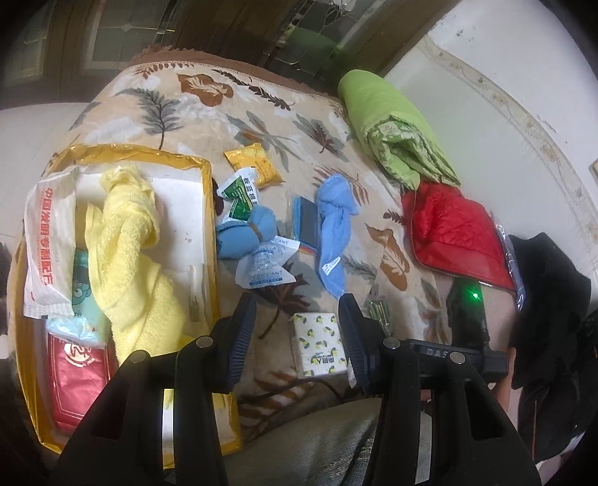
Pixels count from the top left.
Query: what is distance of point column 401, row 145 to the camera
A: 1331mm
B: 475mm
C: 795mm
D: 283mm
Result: B
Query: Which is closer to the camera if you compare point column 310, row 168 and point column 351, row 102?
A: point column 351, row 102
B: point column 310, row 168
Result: B
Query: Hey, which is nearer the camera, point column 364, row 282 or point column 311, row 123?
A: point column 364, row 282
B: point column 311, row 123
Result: A
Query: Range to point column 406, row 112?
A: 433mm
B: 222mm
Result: A
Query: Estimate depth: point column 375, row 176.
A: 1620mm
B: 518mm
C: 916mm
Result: B
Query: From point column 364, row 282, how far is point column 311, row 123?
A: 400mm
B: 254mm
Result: A
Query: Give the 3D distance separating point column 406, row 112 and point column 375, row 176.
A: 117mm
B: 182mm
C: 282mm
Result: B
